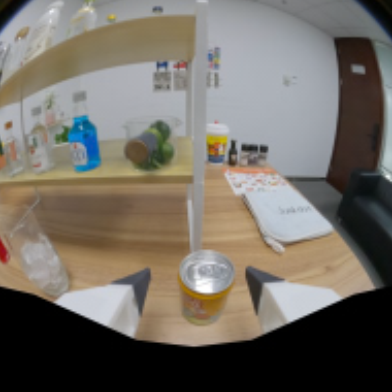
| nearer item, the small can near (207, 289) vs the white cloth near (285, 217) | small can |
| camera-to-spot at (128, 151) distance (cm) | 12.9 |
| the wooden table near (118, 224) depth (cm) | 35.2 |
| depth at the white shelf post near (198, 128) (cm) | 16.1 |
